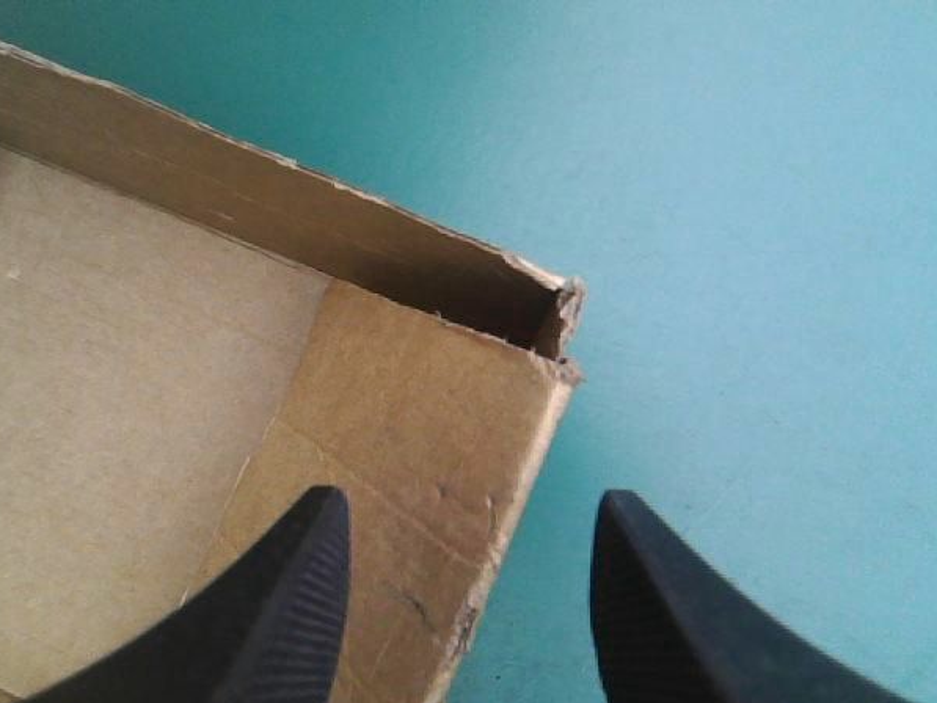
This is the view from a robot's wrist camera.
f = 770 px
sideways alignment to the box at pixel (209, 330)	3.5 in left
end effector to the box at pixel (209, 330) axial	5.8 in
